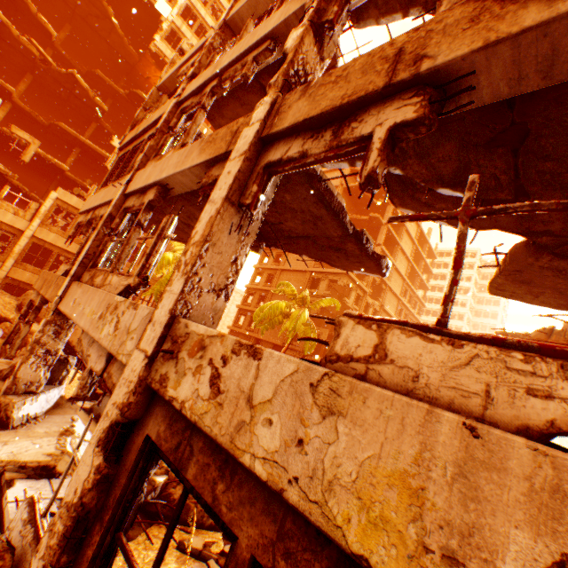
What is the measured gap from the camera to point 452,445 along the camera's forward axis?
1132 millimetres

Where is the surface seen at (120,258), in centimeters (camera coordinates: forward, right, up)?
(546, -315, 49)

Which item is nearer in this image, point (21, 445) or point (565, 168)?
point (565, 168)

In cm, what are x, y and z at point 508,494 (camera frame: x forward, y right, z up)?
(98, 78, -73)

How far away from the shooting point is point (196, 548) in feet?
15.6

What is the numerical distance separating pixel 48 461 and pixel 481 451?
6215 mm

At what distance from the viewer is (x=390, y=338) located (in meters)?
1.56

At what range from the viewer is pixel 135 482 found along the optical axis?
249 centimetres

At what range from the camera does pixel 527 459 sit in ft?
3.25

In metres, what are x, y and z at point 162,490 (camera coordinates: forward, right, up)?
(5.79, -2.47, -4.21)

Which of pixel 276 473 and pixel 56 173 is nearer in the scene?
pixel 276 473

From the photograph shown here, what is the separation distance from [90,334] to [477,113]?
17.9 feet

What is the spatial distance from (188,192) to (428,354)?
5.83 metres

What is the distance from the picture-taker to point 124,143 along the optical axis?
10.8 m

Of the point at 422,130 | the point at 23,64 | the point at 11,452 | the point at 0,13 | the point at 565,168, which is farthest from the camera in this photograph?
the point at 23,64

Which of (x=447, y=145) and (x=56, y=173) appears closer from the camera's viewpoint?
(x=447, y=145)

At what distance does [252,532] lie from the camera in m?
1.61

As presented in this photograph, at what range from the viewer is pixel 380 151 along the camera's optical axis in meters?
2.24

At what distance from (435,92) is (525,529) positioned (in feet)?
8.69

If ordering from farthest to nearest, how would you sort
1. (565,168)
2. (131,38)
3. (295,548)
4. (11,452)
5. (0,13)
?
(131,38) → (0,13) → (11,452) → (565,168) → (295,548)

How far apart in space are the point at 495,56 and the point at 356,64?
1316 millimetres

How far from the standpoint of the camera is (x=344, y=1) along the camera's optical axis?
407 centimetres

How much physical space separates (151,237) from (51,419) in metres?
4.59
